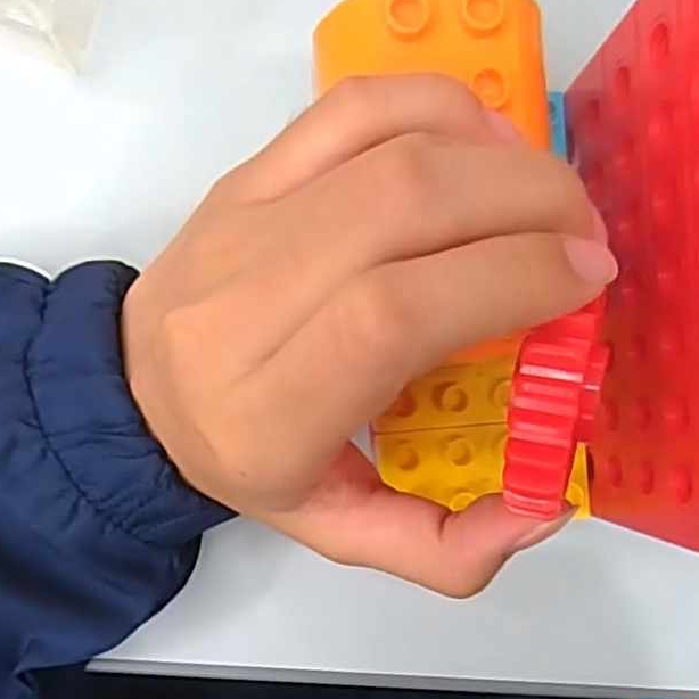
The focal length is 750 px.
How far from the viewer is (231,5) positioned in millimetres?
260

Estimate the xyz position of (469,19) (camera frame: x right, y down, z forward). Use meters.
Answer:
(0.025, -0.067, 0.169)

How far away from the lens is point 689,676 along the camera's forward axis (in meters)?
0.24

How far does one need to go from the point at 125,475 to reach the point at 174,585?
0.147ft

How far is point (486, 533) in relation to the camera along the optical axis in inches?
6.03

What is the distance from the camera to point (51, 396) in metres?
0.19

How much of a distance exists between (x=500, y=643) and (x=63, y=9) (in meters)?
0.25

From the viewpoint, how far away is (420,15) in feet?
0.55

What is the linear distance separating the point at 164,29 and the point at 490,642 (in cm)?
23.0

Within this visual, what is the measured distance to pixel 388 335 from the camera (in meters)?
0.11

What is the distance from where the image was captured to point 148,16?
259 mm

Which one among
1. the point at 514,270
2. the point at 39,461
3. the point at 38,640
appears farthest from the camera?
the point at 38,640

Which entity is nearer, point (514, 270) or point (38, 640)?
point (514, 270)

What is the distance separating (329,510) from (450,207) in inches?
3.13

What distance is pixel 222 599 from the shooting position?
243 mm

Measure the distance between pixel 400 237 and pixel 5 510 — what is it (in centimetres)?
12.8

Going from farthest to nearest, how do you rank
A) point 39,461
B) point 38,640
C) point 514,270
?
point 38,640 → point 39,461 → point 514,270

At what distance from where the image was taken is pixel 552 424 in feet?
0.41

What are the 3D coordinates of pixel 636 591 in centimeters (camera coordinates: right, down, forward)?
(9.8, 8.3, 24.2)

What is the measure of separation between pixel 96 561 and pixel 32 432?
3.7 cm

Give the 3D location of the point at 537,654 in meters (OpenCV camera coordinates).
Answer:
(0.067, 0.108, 0.249)
